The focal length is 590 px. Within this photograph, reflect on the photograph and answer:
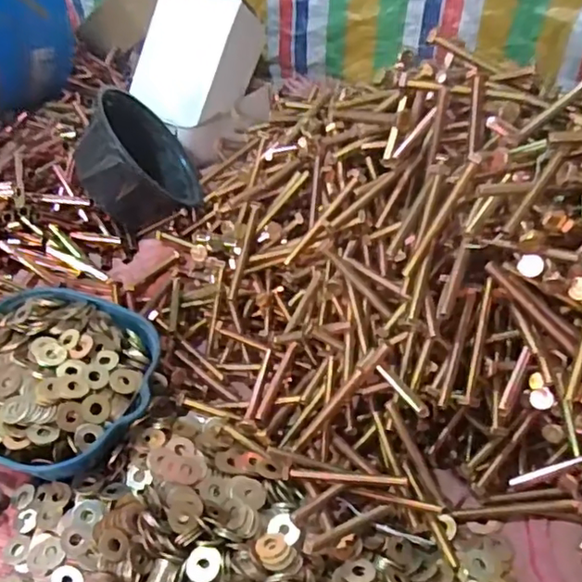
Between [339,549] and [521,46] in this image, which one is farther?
[521,46]

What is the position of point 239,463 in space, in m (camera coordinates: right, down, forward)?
(-0.046, 0.152, 0.498)

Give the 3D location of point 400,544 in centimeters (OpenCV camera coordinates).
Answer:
(8.9, 20.7, 46.2)

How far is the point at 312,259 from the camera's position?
57.7 cm

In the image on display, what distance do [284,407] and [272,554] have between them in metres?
0.143

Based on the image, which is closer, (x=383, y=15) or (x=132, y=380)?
(x=132, y=380)

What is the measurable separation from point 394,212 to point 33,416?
36.2 cm

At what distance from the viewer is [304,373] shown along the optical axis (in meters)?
0.591

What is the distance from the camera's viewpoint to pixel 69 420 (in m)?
0.469

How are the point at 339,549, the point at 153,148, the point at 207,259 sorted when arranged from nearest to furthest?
the point at 339,549, the point at 207,259, the point at 153,148

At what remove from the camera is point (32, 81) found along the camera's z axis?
83.1 cm

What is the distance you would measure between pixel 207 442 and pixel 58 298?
0.689 feet

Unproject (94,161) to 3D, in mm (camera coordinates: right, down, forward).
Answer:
(-227, -144, 690)

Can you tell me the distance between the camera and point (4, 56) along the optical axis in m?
0.779

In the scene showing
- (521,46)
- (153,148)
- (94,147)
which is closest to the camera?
(94,147)

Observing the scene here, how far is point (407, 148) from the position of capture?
54.8 centimetres

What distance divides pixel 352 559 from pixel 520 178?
1.057 feet

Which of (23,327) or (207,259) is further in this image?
(207,259)

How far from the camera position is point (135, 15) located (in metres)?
0.985

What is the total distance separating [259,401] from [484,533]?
0.222 meters

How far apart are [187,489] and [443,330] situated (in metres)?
0.251

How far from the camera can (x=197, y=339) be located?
2.109 ft

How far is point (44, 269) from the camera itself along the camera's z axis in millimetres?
696
